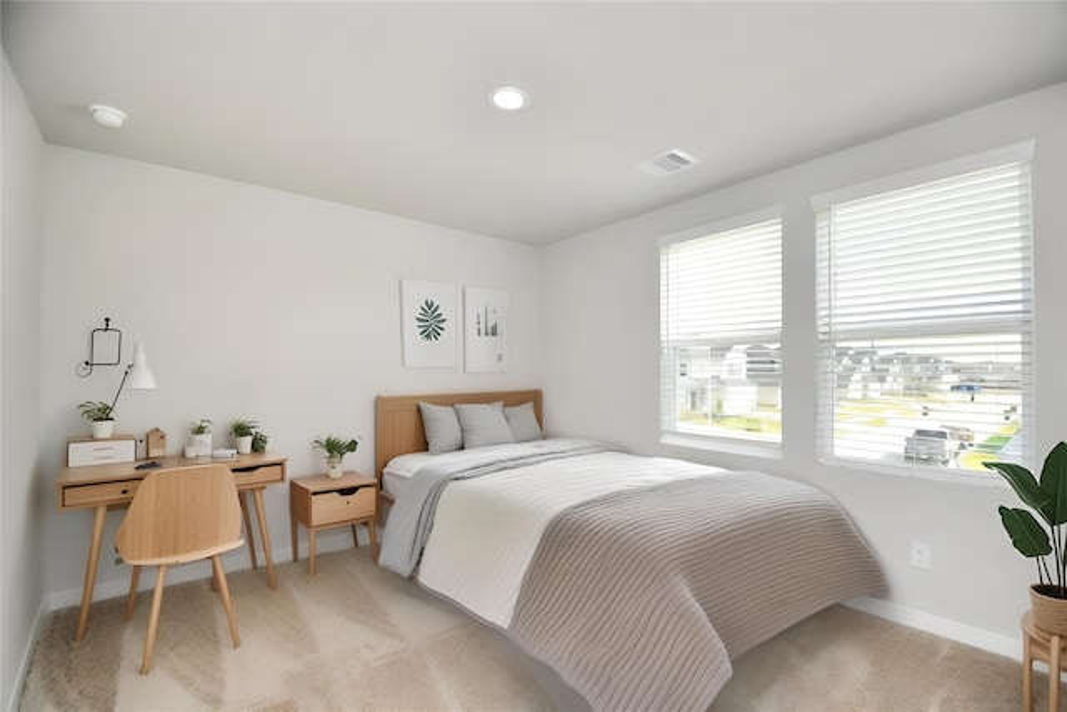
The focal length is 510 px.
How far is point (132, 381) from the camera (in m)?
2.635
